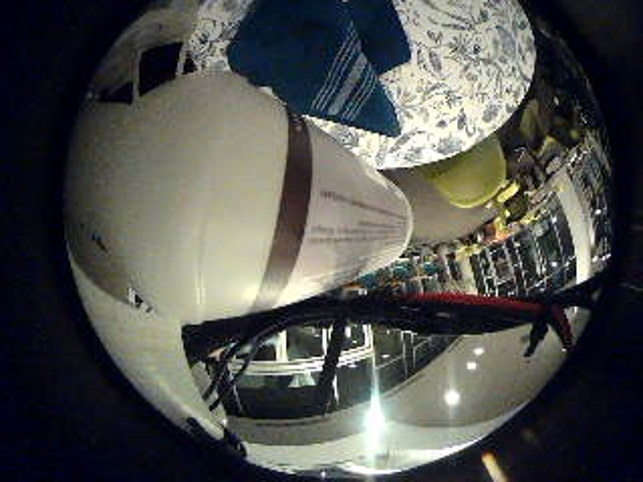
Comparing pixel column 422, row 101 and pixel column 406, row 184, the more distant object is pixel column 406, row 184.
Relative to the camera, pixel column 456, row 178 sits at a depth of 53.4 cm.
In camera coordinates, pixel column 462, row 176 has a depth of 50.4 cm.
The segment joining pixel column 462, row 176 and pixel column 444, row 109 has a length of 49.9 cm.
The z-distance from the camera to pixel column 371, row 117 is 17.4 cm.
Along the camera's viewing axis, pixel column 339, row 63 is 10.5 cm out.
